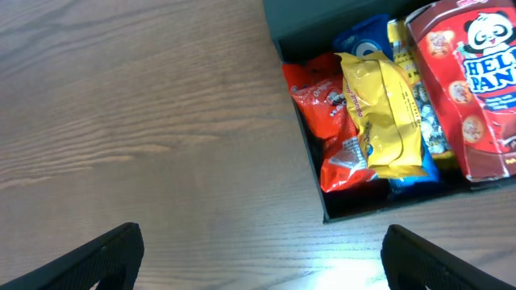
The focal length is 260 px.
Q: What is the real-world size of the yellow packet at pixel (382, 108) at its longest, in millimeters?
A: 102 mm.
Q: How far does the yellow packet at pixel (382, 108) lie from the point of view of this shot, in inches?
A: 8.4 in.
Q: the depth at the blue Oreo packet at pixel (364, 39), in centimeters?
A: 25.2 cm.
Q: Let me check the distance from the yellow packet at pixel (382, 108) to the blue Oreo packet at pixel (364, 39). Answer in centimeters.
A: 8.2 cm.
